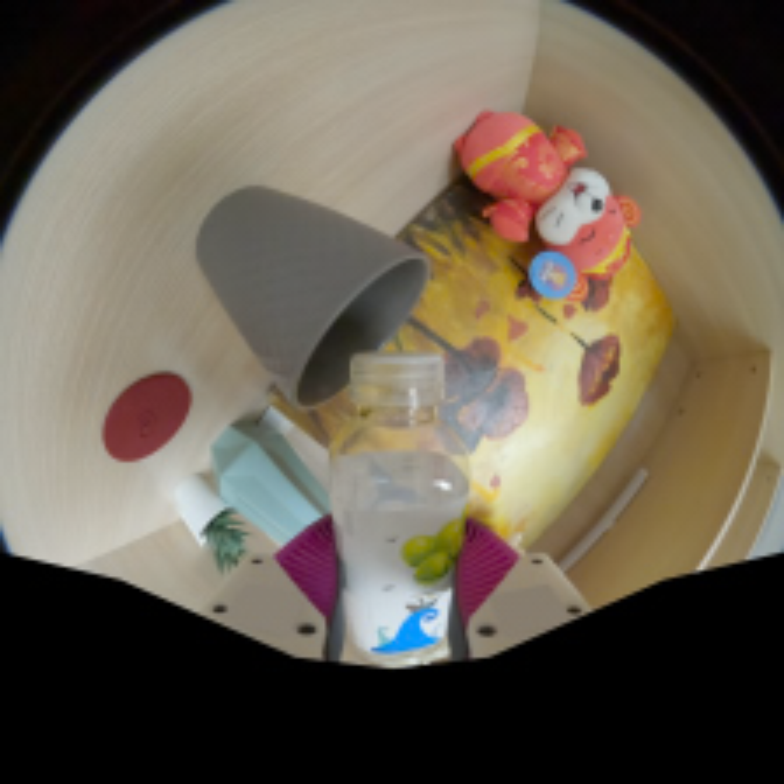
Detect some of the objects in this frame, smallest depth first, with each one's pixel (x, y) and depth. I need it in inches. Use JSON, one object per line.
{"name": "gray cup", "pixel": [309, 285], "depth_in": 3.7}
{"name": "red round coaster", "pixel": [152, 411], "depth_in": 6.7}
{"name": "red plush toy", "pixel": [533, 176], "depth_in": 8.5}
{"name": "small potted plant", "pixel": [208, 516], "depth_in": 10.5}
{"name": "light blue vase", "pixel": [257, 470], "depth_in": 11.1}
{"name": "yellow floral placemat", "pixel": [540, 390], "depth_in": 13.2}
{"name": "white stick", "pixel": [635, 484], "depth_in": 13.5}

